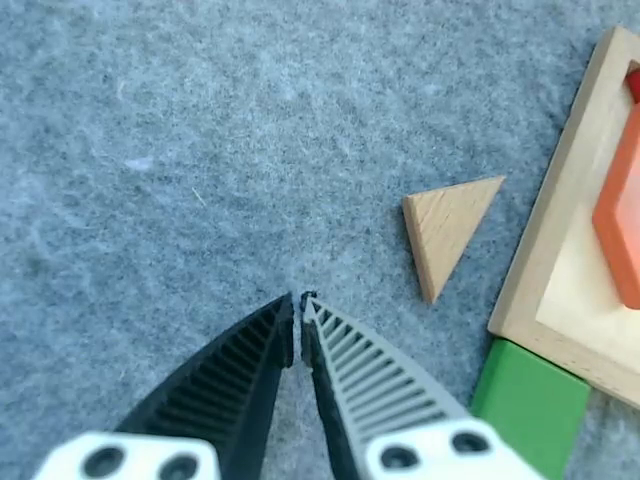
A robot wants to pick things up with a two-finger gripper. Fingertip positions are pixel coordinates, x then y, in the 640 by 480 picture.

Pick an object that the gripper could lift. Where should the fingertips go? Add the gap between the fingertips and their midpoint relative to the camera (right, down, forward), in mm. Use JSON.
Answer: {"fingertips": [[370, 180], [489, 260]], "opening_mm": 47, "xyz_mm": [36, -6, 146]}

